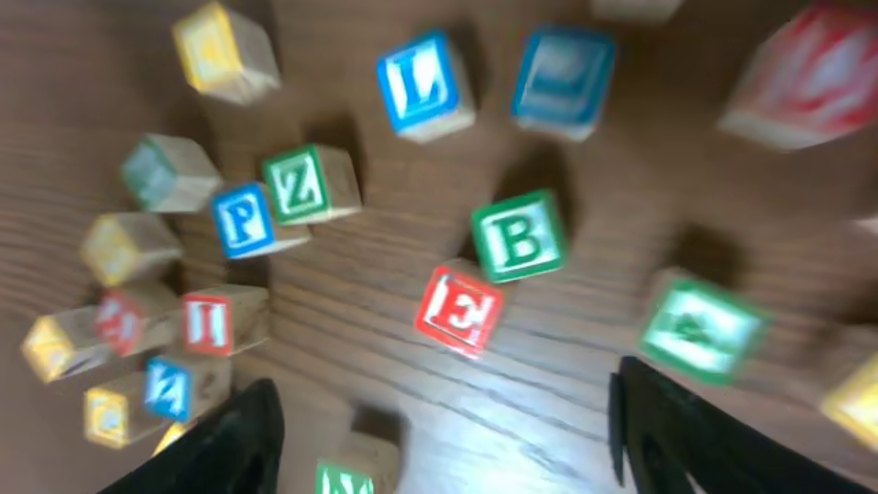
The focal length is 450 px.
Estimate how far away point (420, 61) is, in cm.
17.6
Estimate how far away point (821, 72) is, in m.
0.134
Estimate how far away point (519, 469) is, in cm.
20.8
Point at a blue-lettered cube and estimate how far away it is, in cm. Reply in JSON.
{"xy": [187, 378], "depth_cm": 23.0}
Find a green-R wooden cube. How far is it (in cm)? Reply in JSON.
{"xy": [516, 225], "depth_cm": 16.9}
